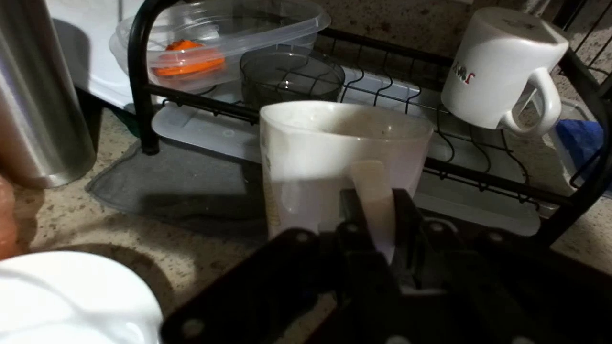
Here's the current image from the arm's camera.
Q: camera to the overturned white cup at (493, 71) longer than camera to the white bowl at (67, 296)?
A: Yes.
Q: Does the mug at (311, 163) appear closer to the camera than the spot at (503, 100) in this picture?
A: Yes.
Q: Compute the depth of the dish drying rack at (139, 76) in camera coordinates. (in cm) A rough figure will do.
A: 31 cm.
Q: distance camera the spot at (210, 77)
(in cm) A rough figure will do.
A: 37 cm.
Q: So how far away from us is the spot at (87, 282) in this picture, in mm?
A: 216 mm.
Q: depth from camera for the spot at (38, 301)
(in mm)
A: 213 mm.
